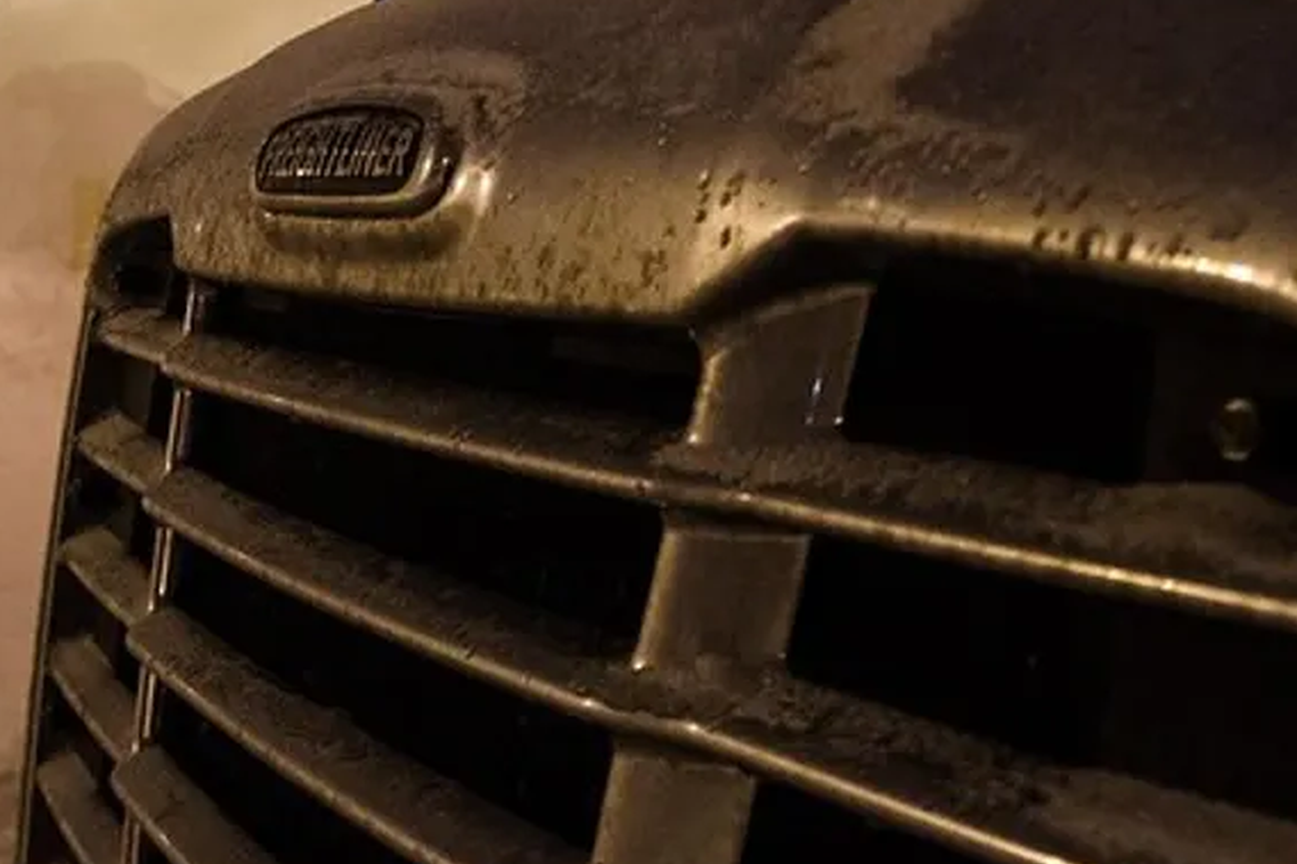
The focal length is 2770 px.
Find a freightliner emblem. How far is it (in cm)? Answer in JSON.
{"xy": [352, 162], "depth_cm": 225.4}
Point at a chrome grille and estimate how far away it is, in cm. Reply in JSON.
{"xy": [732, 618], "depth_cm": 179.4}
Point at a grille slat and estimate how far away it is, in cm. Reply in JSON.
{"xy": [878, 500], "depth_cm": 171.0}
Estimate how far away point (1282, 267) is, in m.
1.548
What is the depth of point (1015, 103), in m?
1.722
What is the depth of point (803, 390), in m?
1.796
